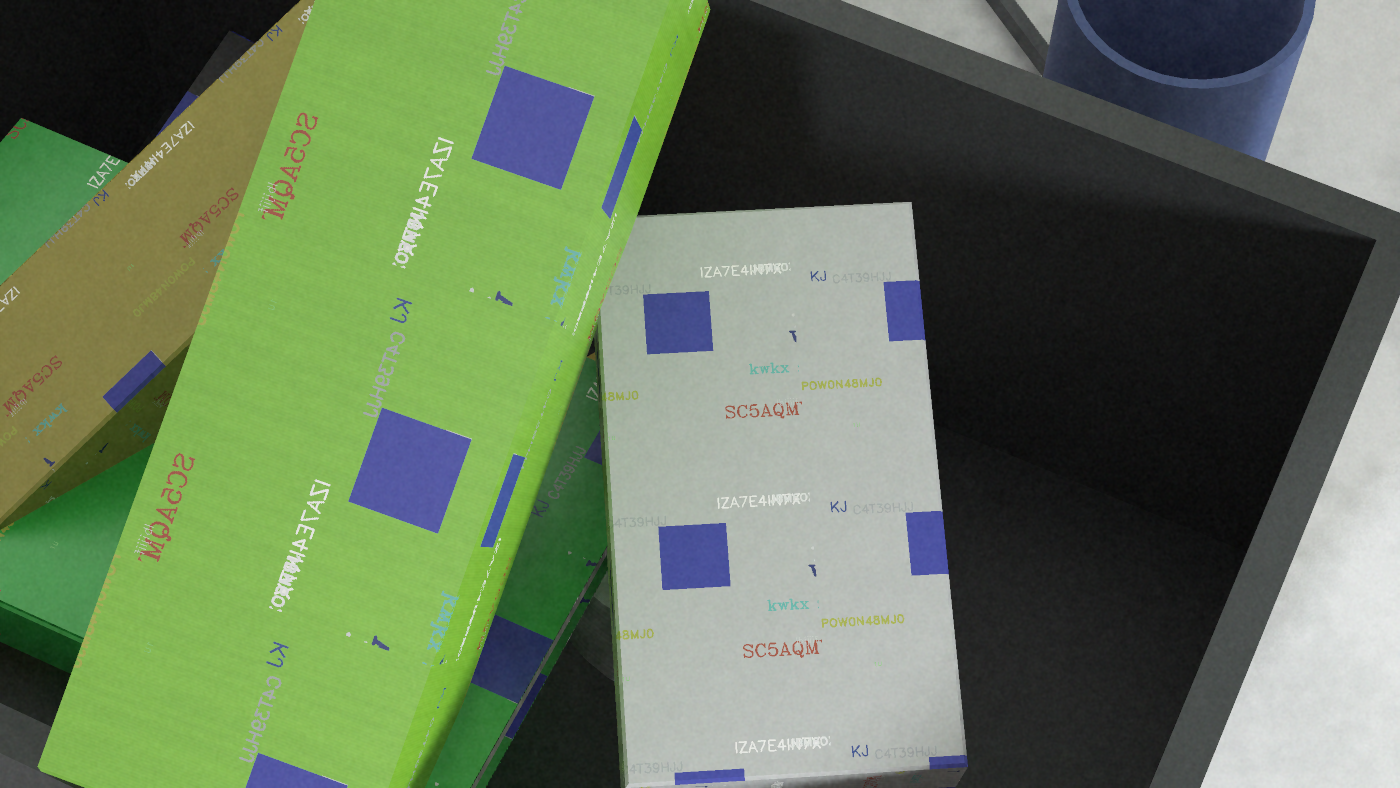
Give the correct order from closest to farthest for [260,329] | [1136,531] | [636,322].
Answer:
[260,329]
[636,322]
[1136,531]

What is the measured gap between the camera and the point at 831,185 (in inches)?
29.06

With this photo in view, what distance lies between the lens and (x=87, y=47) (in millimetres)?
804

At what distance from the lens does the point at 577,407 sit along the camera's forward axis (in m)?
0.698

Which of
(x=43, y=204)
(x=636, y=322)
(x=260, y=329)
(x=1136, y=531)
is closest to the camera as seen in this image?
(x=260, y=329)

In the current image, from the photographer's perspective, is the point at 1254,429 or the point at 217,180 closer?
the point at 217,180

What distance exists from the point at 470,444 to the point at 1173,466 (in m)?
0.275

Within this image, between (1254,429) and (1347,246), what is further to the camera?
(1254,429)

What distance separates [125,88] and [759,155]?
215mm

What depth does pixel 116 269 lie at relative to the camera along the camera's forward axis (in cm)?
66.4

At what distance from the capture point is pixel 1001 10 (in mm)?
890

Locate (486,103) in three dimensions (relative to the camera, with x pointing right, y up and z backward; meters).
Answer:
(-0.045, 0.061, -0.576)

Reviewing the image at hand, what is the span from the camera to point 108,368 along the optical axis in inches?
25.84

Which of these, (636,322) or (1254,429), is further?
(1254,429)

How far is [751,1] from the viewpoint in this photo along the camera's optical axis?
686 mm

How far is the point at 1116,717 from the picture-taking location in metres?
0.773

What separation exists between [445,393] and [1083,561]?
281 mm

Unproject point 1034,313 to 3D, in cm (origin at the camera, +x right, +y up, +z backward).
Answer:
(9.0, 2.2, -74.5)

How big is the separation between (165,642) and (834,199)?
0.812ft

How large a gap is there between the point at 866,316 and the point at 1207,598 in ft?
0.659

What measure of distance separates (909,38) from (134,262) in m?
0.196

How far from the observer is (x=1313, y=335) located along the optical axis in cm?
69.7

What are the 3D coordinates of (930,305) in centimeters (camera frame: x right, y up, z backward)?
(6.4, 2.5, -76.6)
